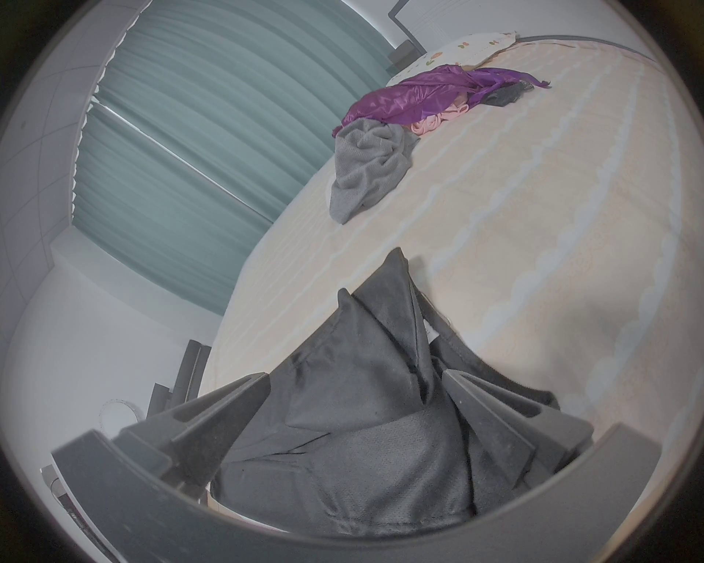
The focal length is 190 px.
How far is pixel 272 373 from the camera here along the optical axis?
0.863 feet

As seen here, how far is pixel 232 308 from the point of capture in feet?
2.757

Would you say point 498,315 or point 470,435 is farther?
point 498,315

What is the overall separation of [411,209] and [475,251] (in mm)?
113

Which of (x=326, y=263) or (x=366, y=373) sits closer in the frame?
(x=366, y=373)

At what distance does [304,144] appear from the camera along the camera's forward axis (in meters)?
1.187

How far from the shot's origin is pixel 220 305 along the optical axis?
2086 millimetres

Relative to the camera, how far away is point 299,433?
0.167m

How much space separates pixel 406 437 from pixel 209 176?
1.855 m

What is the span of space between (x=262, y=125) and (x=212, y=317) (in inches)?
88.00

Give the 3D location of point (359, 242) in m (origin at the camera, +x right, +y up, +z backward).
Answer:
(0.011, 0.060, -0.284)

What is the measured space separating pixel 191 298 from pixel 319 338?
8.468 ft

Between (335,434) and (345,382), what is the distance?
0.162ft

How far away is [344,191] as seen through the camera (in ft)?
1.067

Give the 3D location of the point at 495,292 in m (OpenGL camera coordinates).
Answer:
(0.106, -0.008, -0.119)

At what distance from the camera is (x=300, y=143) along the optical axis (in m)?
1.176

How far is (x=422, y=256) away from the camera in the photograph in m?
0.186

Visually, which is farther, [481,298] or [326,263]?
[326,263]

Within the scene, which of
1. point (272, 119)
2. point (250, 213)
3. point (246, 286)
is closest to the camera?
point (246, 286)

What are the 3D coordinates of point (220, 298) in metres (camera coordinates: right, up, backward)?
(-1.575, -0.197, -2.004)

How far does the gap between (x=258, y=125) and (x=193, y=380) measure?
8.235ft

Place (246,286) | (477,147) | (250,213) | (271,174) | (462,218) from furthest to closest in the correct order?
(250,213) → (271,174) → (246,286) → (477,147) → (462,218)

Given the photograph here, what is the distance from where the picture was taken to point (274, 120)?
40.70 inches
